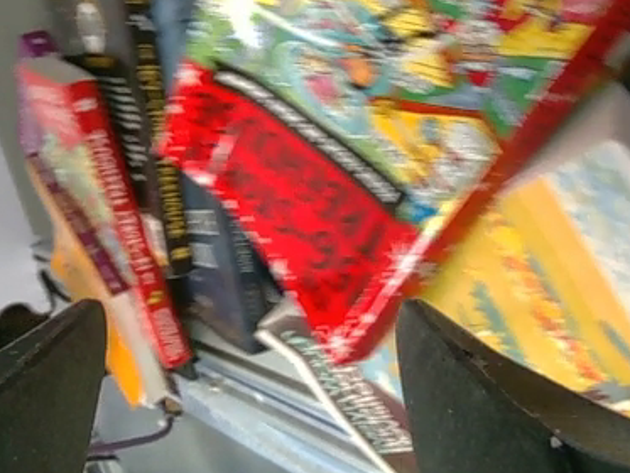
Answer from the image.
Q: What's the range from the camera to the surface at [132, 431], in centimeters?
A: From where the picture was taken, the surface at [132, 431] is about 78.7 centimeters away.
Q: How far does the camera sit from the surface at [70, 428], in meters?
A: From where the picture was taken, the surface at [70, 428] is about 0.116 meters away.
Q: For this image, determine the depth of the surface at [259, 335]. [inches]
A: The z-distance from the camera to the surface at [259, 335] is 12.8 inches.
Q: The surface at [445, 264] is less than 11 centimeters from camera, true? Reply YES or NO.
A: NO
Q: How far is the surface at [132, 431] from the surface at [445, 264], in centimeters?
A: The surface at [132, 431] and the surface at [445, 264] are 65.3 centimeters apart.
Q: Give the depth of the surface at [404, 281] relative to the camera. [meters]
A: The camera is separated from the surface at [404, 281] by 0.223 meters.
